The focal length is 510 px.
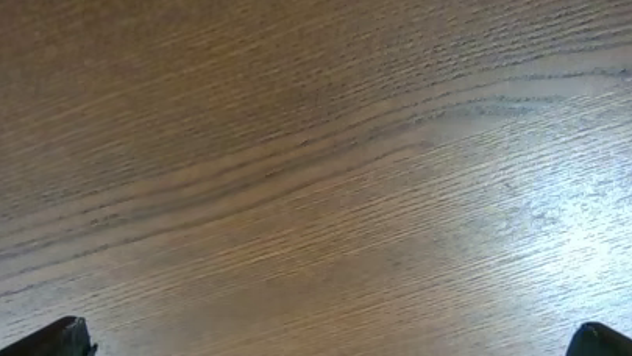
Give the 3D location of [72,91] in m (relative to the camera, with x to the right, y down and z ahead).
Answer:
(-0.102, -0.037, 0.214)

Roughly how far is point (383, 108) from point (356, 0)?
1.83 inches

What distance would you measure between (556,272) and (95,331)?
23.5 centimetres

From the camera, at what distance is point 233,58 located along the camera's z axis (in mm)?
209

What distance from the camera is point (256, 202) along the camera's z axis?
235mm

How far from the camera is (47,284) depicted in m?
0.251

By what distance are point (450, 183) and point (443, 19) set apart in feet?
0.242

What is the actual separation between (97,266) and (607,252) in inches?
9.85

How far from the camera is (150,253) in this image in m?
0.245

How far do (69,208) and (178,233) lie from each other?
1.98 inches

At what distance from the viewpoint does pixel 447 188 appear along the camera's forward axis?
0.766 feet

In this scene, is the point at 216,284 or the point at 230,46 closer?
the point at 230,46

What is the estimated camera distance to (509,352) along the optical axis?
272mm

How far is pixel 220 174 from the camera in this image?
0.752 feet

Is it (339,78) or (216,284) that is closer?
(339,78)

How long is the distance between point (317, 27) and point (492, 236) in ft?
0.425

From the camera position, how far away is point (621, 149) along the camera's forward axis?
22.7cm

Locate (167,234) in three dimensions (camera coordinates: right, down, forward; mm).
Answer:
(-70, 27, 241)

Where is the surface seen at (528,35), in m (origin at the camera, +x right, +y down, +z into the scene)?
(0.089, -0.060, 0.207)

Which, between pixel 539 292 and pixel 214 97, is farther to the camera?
pixel 539 292

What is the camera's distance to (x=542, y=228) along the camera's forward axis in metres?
0.242
